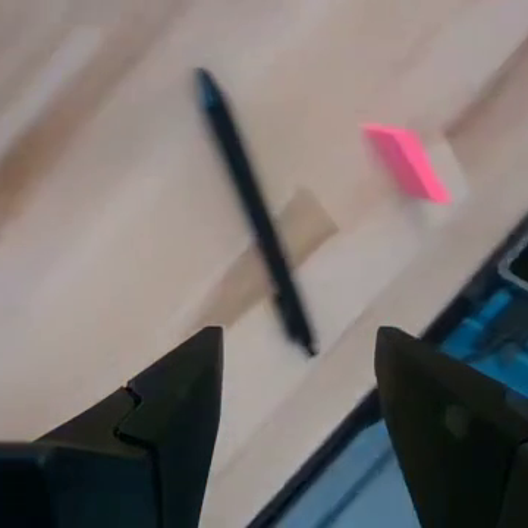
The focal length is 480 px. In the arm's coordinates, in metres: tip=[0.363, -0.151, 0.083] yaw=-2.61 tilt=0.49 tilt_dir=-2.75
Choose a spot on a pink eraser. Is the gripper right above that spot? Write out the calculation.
Pink eraser: pixel (396, 141)
Going straight down, the gripper lands at: (171, 225)
Error right in the image ≈ 0.098 m
Error up in the image ≈ 0.029 m
Image right, in the arm's axes = (cos(yaw), sin(yaw)) = (cos(-2.61), sin(-2.61)) = (-0.862, -0.507)
Image up, in the arm's axes = (-sin(yaw), cos(yaw)) = (0.507, -0.862)
Move = error right × image right + error up × image up = 0.098 × (-0.862, -0.507) + 0.029 × (0.507, -0.862) = (-0.070, -0.075) m
Target = tip + move = (0.363, -0.151) + (-0.070, -0.075) = (0.293, -0.226) m
Length of the move = √((-0.070)² + (-0.075)²) = 0.103 m
Lined up (within 0.02 m)? 0.103 ≥ 0.02, so no
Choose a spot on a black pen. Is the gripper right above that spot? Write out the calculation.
Black pen: pixel (213, 104)
Going straight down, the gripper lands at: (171, 225)
Error right in the image ≈ 0.018 m
Error up in the image ≈ 0.046 m
Image right, in the arm's axes = (cos(yaw), sin(yaw)) = (cos(-2.61), sin(-2.61)) = (-0.862, -0.507)
Image up, in the arm's axes = (-sin(yaw), cos(yaw)) = (0.507, -0.862)
Move = error right × image right + error up × image up = 0.018 × (-0.862, -0.507) + 0.046 × (0.507, -0.862) = (0.008, -0.049) m
Target = tip + move = (0.363, -0.151) + (0.008, -0.049) = (0.371, -0.200) m
Length of the move = √(0.008² + (-0.049)²) = 0.050 m
Lined up (within 0.02 m)? 0.050 ≥ 0.02, so no
